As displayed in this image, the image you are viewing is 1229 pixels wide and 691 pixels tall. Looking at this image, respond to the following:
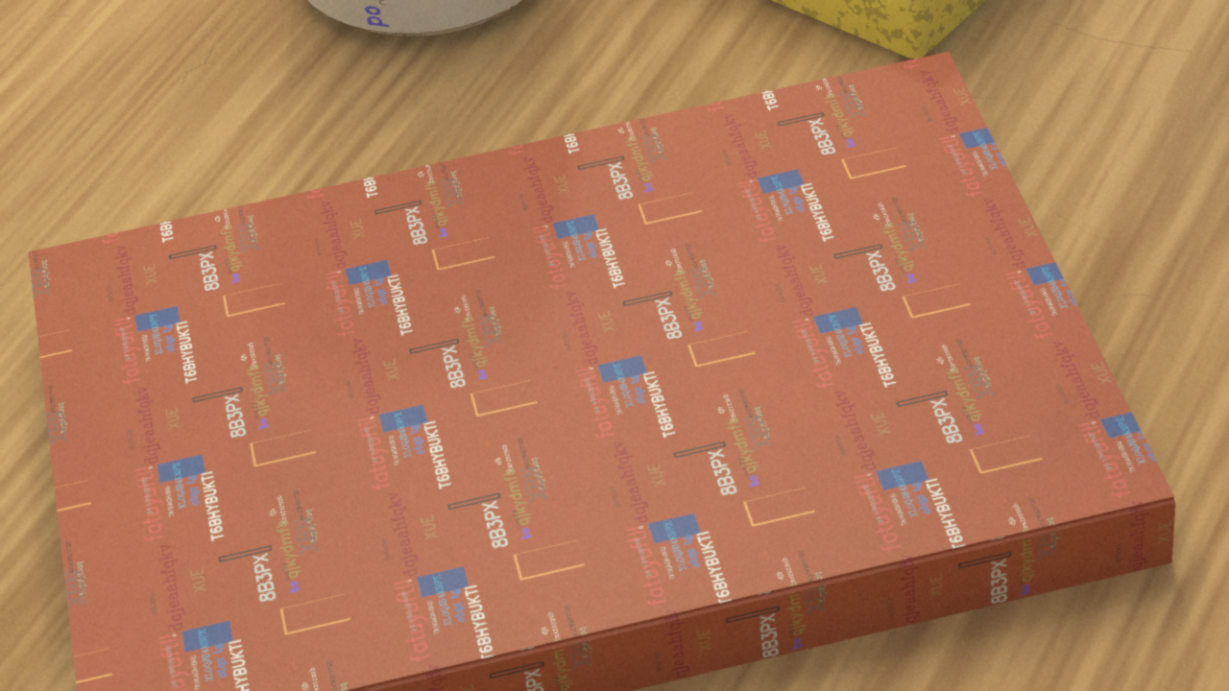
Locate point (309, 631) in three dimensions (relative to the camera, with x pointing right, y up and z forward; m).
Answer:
(-0.065, -0.061, 0.614)

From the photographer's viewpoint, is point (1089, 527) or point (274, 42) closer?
point (1089, 527)

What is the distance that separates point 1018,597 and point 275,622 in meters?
0.162

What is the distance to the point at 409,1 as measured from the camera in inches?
30.58

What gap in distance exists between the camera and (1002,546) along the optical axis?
61.5cm

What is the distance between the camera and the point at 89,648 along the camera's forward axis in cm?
61.6

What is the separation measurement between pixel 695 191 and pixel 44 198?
17.9 centimetres

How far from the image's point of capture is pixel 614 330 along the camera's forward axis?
2.202 ft

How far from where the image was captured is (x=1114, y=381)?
2.113 ft

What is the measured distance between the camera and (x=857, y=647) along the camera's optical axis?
623 millimetres

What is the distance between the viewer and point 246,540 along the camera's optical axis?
63.4 cm

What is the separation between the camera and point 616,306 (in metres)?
0.677

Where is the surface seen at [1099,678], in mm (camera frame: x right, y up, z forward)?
(103, -71, 611)

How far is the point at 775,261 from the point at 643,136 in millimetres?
59

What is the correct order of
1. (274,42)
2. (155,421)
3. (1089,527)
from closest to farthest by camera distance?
(1089,527) → (155,421) → (274,42)

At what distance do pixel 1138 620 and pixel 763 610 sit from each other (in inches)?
3.23

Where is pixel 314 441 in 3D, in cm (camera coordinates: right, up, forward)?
(-6.9, -2.2, 65.4)

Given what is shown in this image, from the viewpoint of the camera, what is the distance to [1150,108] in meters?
0.741

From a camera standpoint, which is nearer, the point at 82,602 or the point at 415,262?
the point at 82,602

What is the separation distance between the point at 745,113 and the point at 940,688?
17.6 centimetres

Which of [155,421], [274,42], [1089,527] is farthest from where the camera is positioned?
[274,42]
